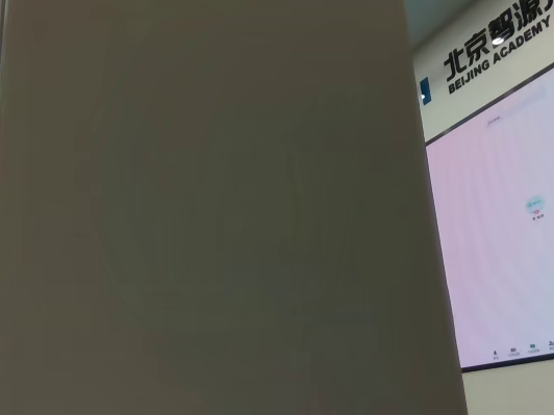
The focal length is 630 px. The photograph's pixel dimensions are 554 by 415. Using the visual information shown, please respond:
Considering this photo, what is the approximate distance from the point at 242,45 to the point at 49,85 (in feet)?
0.61

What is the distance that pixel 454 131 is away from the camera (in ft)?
18.71

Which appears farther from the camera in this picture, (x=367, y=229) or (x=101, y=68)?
(x=367, y=229)

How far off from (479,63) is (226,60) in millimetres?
5461

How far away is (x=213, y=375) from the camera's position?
0.49 meters

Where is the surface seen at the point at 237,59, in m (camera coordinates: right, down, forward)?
(-0.036, -0.138, 0.591)

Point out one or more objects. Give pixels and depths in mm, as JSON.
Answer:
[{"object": "grey panel", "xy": [197, 213], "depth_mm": 524}, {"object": "large lit screen", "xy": [530, 213], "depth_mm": 4659}]

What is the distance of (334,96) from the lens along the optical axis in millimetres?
643

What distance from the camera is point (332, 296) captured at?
57.2 centimetres

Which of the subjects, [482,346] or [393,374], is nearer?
[393,374]

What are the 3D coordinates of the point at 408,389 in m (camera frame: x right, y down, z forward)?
(0.123, 0.170, 0.587)

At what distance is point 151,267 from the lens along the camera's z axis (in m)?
0.49

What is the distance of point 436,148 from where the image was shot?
19.460 ft

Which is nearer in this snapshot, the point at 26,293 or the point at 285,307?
the point at 26,293

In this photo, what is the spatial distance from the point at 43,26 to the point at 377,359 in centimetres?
40.0

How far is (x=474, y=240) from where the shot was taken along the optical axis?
517.9 centimetres

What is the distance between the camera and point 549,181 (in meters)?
4.55

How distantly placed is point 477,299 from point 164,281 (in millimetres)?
4920
